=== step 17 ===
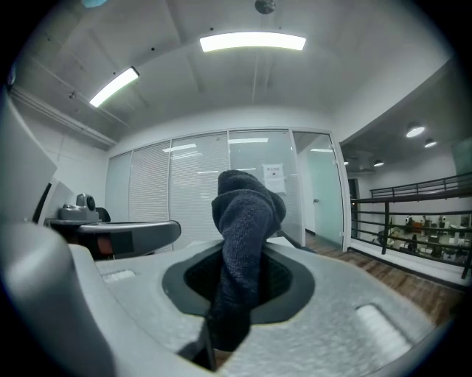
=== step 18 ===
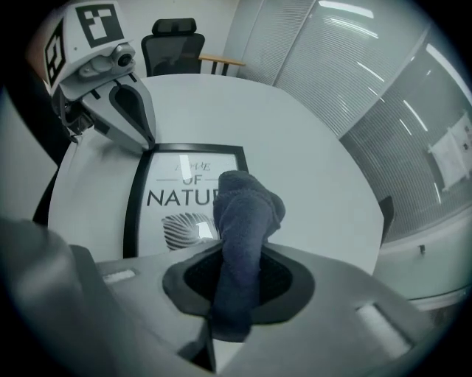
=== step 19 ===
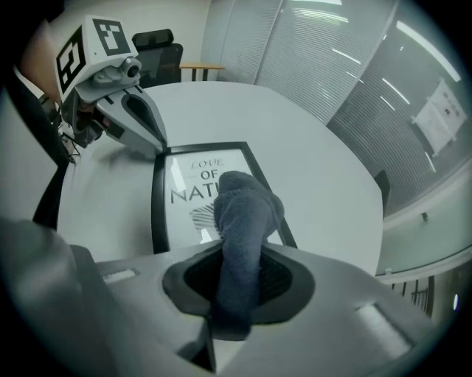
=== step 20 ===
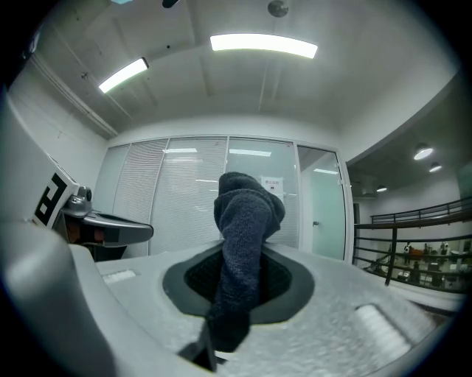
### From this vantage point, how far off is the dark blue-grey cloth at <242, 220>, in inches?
3.5

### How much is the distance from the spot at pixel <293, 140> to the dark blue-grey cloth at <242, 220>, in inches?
82.1

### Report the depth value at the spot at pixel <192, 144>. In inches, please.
70.4

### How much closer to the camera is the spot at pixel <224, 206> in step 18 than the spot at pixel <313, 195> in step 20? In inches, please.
80.9

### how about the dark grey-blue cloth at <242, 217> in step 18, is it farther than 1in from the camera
Yep

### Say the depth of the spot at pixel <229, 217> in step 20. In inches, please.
3.9

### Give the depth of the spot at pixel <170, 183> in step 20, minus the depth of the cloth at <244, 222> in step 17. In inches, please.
60.3

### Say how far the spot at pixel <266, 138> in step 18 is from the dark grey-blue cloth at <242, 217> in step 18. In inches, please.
7.8

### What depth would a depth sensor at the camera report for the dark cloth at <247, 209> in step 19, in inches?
3.7

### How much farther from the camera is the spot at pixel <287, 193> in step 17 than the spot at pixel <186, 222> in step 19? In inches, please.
62.2

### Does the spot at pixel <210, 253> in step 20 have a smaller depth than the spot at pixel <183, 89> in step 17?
Yep

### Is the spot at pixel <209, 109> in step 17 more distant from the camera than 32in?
Yep

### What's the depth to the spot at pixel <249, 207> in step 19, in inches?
3.7

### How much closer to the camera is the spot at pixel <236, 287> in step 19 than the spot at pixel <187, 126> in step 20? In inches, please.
72.0

